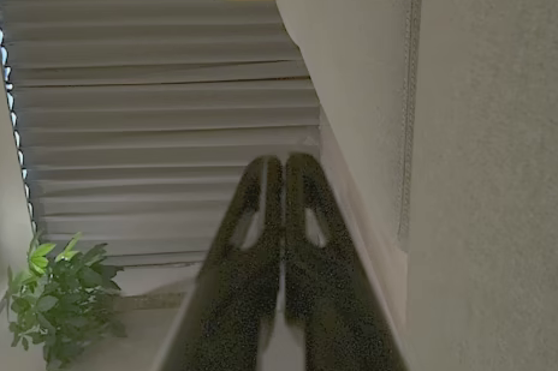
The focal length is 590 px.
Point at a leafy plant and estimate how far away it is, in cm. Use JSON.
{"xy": [65, 289], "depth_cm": 338.0}
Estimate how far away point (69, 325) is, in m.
3.323
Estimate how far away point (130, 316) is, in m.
3.803
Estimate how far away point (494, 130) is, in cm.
26.3
